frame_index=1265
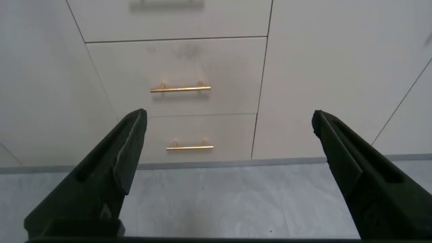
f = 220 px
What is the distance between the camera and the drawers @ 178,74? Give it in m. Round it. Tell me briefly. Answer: It's roughly 0.50 m from the lens.
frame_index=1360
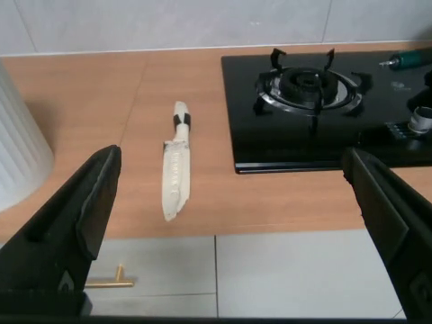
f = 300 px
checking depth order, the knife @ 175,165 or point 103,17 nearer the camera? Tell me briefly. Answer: I'd say the knife @ 175,165.
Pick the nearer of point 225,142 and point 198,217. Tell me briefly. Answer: I'd say point 198,217.
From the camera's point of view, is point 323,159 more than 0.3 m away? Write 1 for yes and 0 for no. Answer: 1
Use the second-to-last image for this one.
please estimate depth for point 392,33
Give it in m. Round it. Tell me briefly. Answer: 0.45 m.
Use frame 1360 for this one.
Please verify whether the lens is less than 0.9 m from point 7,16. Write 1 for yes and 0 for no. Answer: 1
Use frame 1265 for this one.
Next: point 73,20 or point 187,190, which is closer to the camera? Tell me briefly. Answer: Point 73,20 sits closer.
